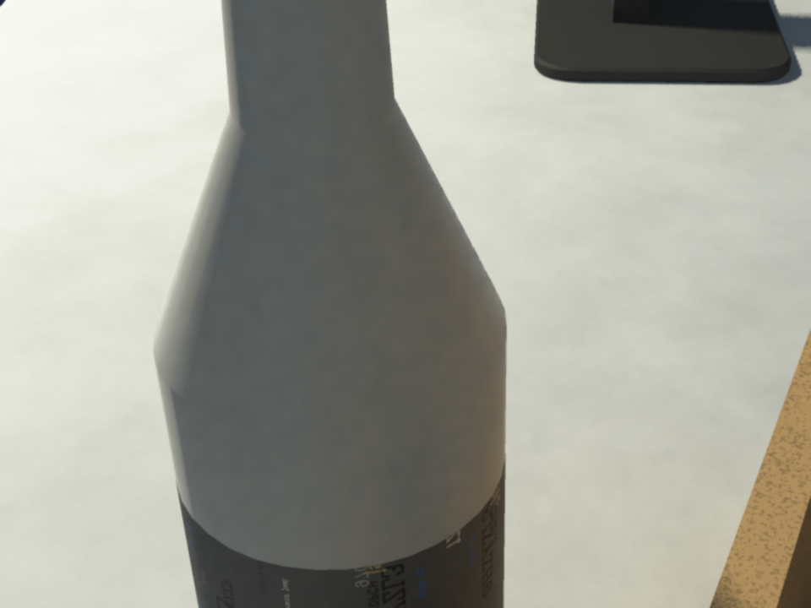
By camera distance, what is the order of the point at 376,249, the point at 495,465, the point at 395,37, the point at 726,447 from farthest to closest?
1. the point at 395,37
2. the point at 726,447
3. the point at 495,465
4. the point at 376,249

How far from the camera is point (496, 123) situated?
779 millimetres

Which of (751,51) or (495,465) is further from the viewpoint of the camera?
(751,51)

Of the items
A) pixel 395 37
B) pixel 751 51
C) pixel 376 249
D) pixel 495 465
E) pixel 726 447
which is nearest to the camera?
pixel 376 249

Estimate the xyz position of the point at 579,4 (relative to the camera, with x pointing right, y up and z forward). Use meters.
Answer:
(0.128, 0.221, 0.921)

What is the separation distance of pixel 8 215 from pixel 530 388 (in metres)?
0.33

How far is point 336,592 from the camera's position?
0.857 ft

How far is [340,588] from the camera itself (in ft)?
0.85

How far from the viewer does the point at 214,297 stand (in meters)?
0.24

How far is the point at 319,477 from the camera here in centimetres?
24.4

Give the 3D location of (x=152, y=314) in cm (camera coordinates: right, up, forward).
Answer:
(-12.4, -0.5, 61.2)

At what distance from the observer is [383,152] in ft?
0.77

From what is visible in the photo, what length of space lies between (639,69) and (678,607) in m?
0.46

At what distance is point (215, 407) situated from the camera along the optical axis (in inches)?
9.58

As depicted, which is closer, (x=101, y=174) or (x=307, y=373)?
(x=307, y=373)

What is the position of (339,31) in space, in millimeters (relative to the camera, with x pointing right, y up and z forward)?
(-12, 48, 219)

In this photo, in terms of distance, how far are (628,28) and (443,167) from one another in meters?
0.23

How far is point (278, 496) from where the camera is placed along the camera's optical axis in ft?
0.81

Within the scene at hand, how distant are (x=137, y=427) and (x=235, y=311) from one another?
316 mm

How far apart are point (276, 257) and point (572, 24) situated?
2.289 feet

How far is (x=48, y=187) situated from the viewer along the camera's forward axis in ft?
2.39

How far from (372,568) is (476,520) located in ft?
0.09

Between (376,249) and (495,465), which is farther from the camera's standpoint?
(495,465)
